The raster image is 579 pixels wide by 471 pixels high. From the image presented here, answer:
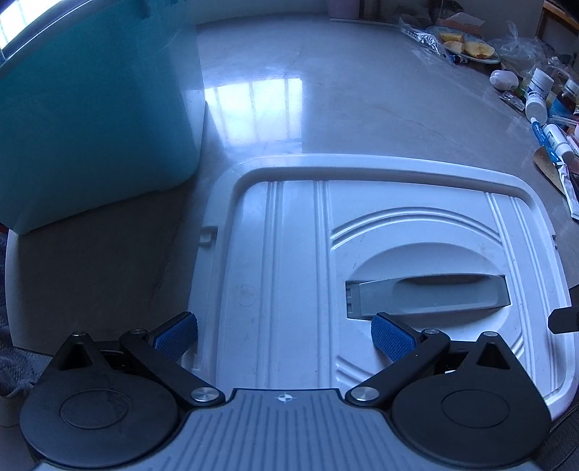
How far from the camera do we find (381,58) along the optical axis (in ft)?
1.182

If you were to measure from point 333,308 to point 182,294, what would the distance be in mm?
101

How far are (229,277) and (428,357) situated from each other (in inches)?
4.71

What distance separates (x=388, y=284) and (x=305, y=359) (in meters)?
0.065

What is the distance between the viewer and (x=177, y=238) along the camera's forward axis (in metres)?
0.197

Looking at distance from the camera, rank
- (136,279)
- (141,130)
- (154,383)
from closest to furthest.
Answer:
1. (154,383)
2. (141,130)
3. (136,279)

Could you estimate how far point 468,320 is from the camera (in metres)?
0.140

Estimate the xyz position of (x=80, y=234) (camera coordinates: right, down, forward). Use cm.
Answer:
(-19.6, -1.6, 20.5)

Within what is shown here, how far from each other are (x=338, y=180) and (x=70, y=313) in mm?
241

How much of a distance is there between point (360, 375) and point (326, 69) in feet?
1.269

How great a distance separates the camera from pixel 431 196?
0.184m

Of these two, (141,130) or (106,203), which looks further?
(106,203)

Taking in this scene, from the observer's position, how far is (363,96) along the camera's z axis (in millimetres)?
289

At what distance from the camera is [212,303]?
15.0 centimetres

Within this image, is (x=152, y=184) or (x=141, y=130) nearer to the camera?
(x=141, y=130)

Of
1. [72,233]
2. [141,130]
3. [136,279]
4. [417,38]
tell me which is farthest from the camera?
[417,38]

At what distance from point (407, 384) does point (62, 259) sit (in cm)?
27.9

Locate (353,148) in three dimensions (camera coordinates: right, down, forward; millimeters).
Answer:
(64, -96, 239)

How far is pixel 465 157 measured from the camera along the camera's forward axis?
0.778ft

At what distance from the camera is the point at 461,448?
0.117 feet

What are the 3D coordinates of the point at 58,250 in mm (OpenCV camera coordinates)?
(-223, 0, 198)

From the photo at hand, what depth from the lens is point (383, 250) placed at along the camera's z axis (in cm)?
16.5
